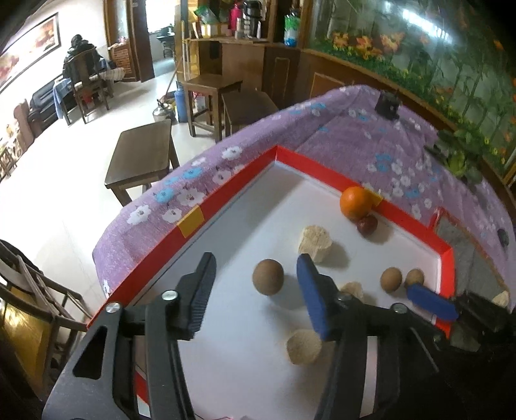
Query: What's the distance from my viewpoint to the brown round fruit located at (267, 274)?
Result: Approx. 0.135 meters
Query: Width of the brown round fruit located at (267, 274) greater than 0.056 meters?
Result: No
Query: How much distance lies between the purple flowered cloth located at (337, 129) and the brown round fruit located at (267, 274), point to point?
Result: Approx. 0.298 meters
